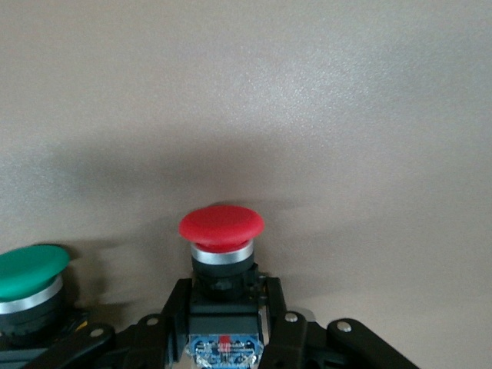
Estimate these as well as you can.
Would you mind estimating how wide the red button at (219, 228) is?
(A) 4cm (B) 2cm

(A) 4cm

what is distance of the red button at (219, 228) to the camera
(A) 26cm (B) 13cm

(B) 13cm

